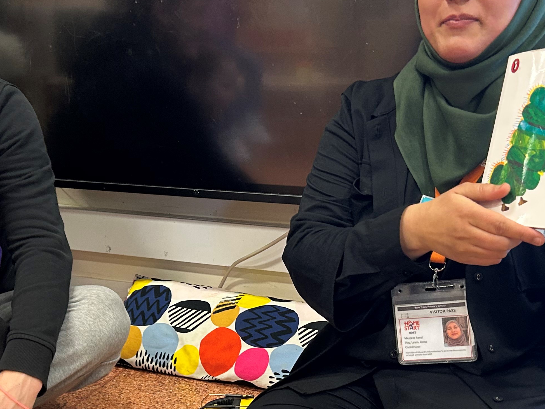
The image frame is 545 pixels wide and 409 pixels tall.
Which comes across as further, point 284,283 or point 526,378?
point 284,283

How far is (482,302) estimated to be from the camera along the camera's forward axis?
1134mm

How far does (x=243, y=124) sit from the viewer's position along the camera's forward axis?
186 centimetres

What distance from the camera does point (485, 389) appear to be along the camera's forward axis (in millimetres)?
1097

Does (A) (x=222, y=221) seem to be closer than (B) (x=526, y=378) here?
No

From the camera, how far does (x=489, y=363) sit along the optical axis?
1.11 meters

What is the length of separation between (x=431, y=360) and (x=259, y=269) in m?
0.95

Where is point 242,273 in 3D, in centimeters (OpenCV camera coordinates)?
(-8, 19, 207)

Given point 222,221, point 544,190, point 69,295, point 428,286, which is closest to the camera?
point 544,190

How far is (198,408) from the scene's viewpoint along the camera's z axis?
170cm

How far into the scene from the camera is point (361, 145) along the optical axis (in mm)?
1265

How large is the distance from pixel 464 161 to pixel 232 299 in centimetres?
95

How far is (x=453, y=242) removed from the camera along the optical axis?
1.00m

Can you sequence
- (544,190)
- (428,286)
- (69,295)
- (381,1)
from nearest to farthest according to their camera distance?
(544,190)
(428,286)
(69,295)
(381,1)

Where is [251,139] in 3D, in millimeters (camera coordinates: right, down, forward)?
(-52, -157, 1862)

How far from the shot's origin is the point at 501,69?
1.15 meters

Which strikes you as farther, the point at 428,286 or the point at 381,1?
the point at 381,1

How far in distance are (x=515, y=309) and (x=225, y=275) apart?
107 centimetres

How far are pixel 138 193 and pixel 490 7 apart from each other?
46.2 inches

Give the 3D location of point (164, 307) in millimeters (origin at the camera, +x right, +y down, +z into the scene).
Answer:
(-287, 273, 1961)

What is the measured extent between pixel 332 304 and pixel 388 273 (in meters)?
0.10

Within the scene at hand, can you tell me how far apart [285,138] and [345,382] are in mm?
792

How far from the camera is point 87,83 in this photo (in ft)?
6.43
